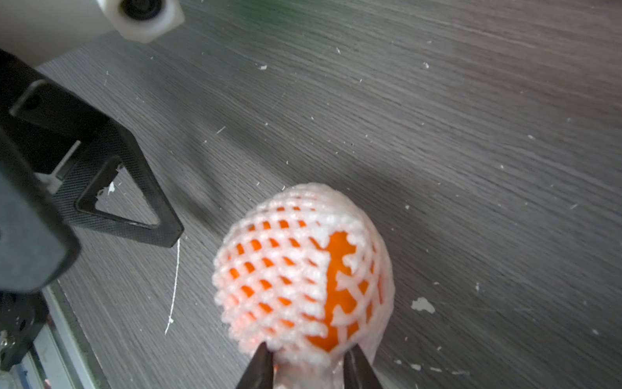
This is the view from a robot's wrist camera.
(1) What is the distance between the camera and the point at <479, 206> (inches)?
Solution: 5.3 in
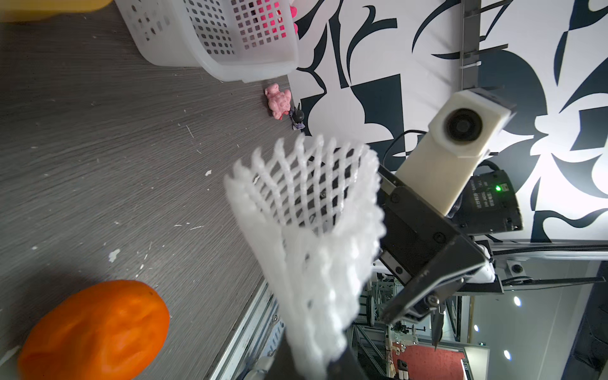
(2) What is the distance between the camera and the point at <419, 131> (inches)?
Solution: 23.8 in
